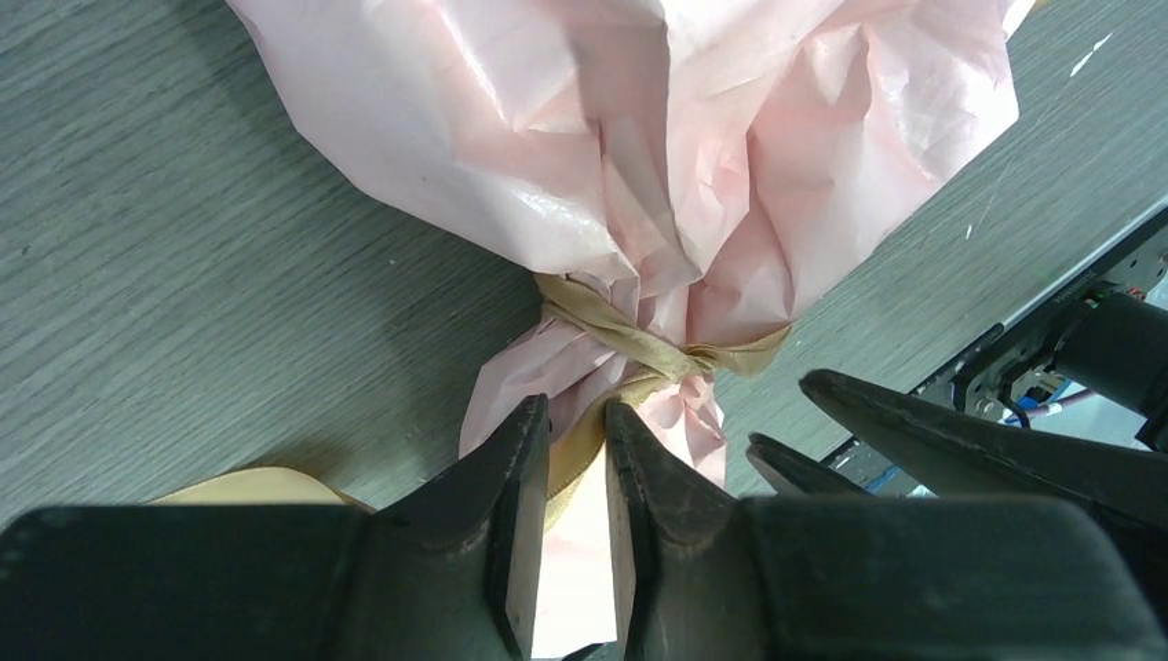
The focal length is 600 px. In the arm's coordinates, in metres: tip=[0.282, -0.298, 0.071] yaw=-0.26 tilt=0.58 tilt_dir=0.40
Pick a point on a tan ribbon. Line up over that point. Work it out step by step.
Tan ribbon: at (573, 303)
Spot straight below the gripper: (569, 402)
Error right in the image ≈ 0.007 m
Error up in the image ≈ 0.021 m
Image right, in the arm's axes = (cos(yaw), sin(yaw)) = (cos(-0.26), sin(-0.26)) = (0.966, -0.257)
Image up, in the arm's axes = (-sin(yaw), cos(yaw)) = (0.257, 0.966)
Move = error right × image right + error up × image up = 0.007 × (0.966, -0.257) + 0.021 × (0.257, 0.966) = (0.012, 0.018) m
Target = tip + move = (0.282, -0.298) + (0.012, 0.018) = (0.294, -0.280) m
Distance to move = √(0.012² + 0.018²) = 0.022 m
Lined up already (within 0.02 m)? 0.022 ≥ 0.02, so no
